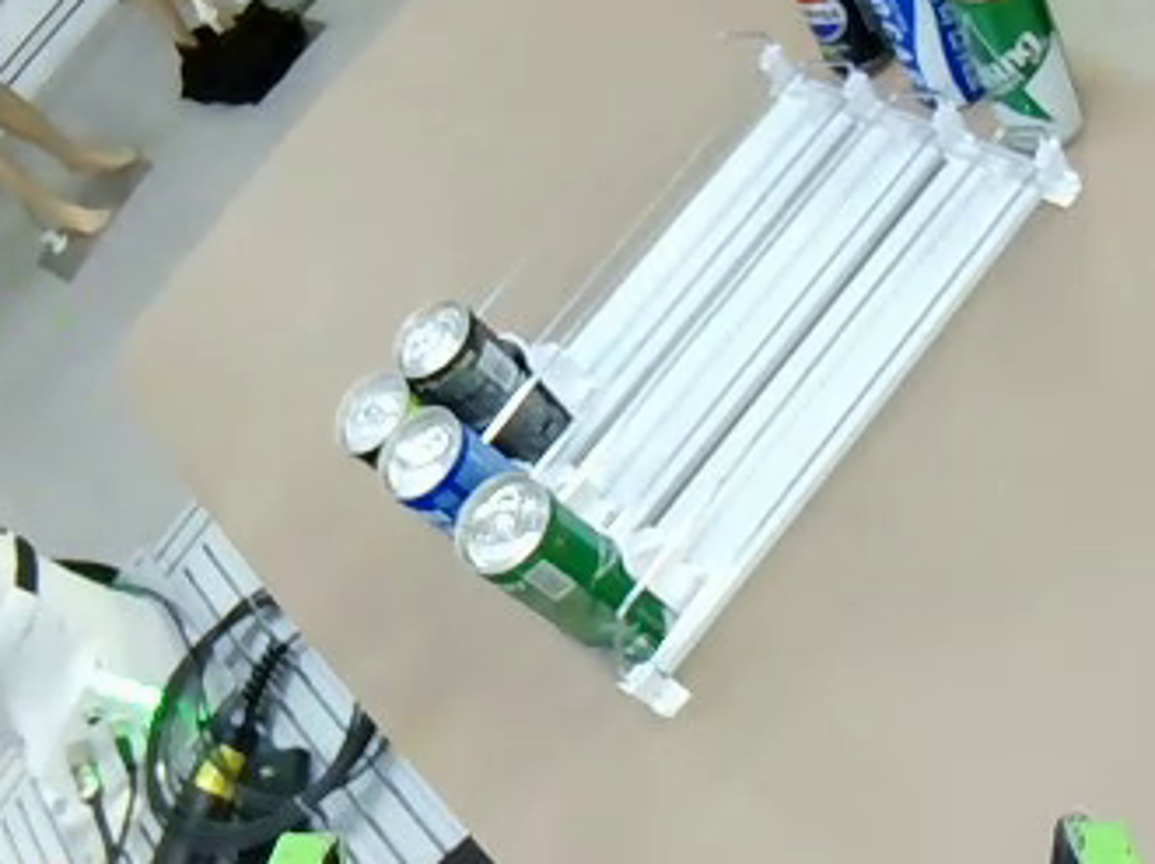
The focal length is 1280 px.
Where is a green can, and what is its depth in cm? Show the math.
Position in the image: (523, 536)
Edge pixels: (536, 607), (596, 533)
Size in pixels = √((596 − 536)² + (607 − 533)²) = 95 px
Actual size ≈ 4.5 cm
Distance from the camera = focal length × actual size ÷ size in pixels = 1280 × 4.5 ÷ 95 = 60.6 cm
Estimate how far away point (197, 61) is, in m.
3.031
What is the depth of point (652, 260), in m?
0.812
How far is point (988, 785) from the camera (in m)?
0.573
